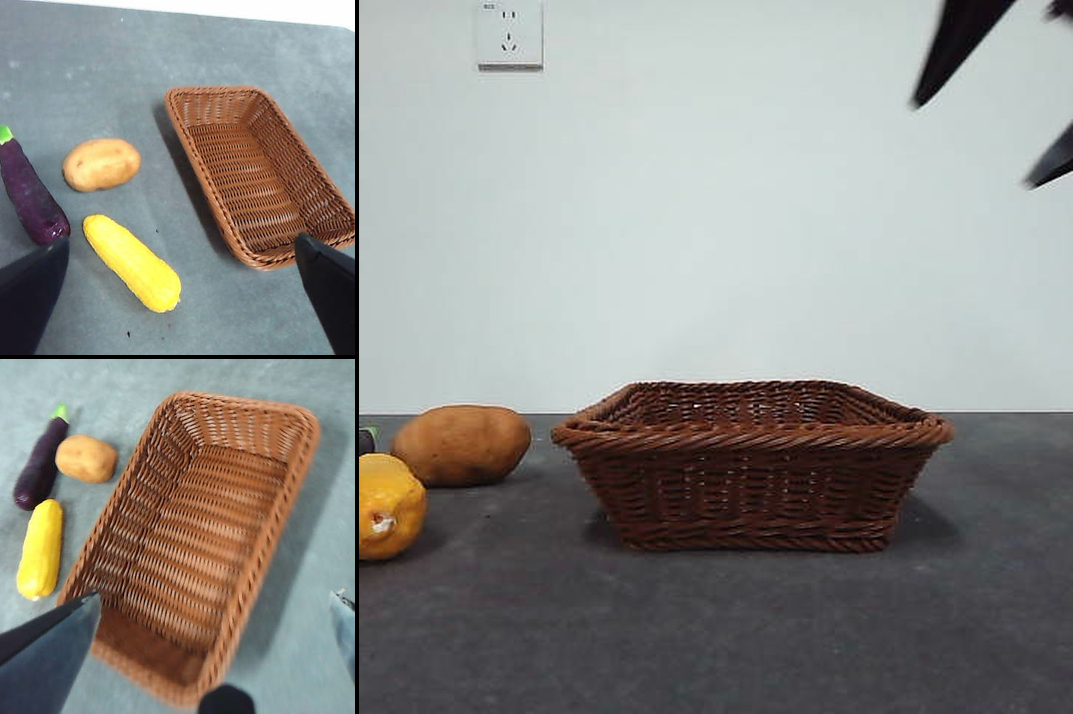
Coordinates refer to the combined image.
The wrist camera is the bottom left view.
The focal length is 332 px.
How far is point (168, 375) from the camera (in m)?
0.487
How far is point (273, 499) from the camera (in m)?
0.360
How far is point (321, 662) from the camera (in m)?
0.303
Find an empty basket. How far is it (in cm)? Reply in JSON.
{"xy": [203, 529], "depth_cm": 37.4}
